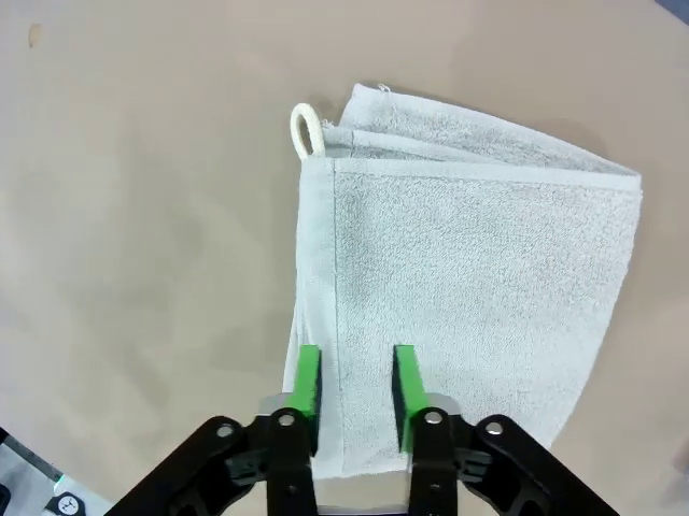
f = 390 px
the cream towel near (474, 281) depth: 18.9 centimetres
d(point (489, 363), the cream towel near (474, 281)): 5.0 centimetres
point (157, 127) range from camera: 19.7 centimetres
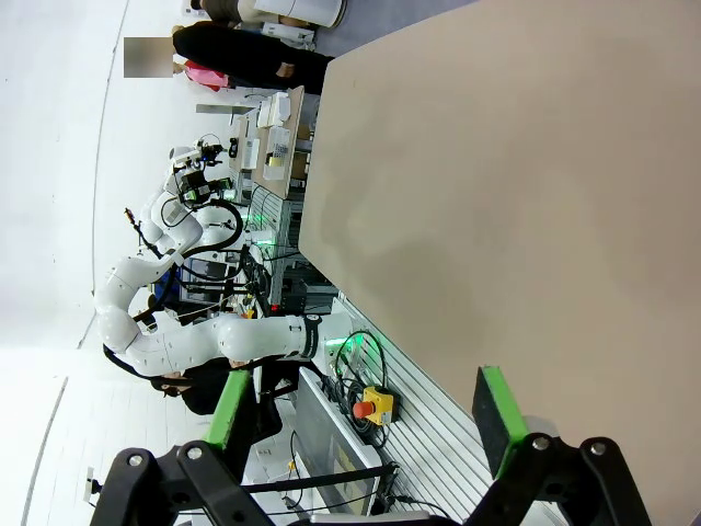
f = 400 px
the beige tabletop near (526, 164) depth: 44.0 centimetres
d(point (556, 56), the beige tabletop near (526, 164)): 14.4 centimetres
point (32, 293) range from camera: 430.3 centimetres
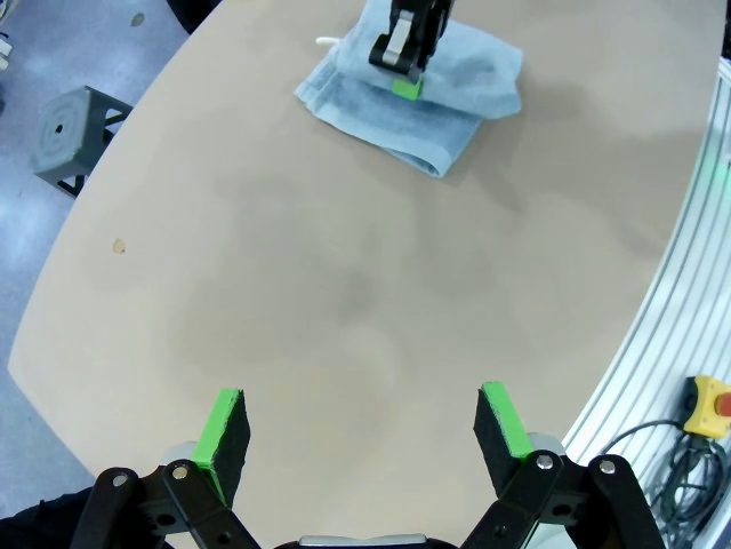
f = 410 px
point (138, 320) depth: 39.1 centimetres
d(point (105, 356), the towel near (457, 96)): 46.1 centimetres
the towel near (457, 96) range from camera: 36.9 centimetres
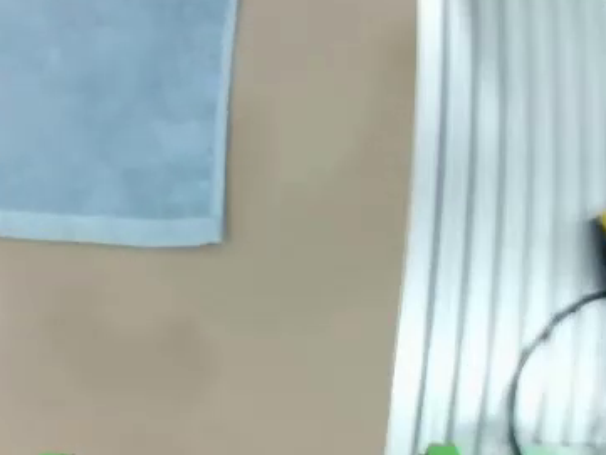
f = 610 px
point (378, 91) depth: 41.6 centimetres
d(point (403, 200), the towel near (42, 69)): 27.3 centimetres
the towel near (42, 69) range from camera: 40.7 centimetres
